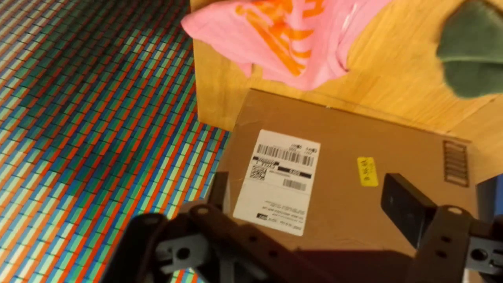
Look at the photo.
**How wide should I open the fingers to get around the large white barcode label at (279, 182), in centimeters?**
approx. 9.9 cm

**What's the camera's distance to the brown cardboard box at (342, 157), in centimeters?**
approx. 45.4 cm

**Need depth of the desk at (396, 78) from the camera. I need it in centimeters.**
approx. 42.8 cm

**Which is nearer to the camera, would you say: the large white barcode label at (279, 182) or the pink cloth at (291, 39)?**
the pink cloth

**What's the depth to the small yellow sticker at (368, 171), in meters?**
approx. 0.444 m

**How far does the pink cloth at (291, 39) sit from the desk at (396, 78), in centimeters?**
approx. 19.1 cm

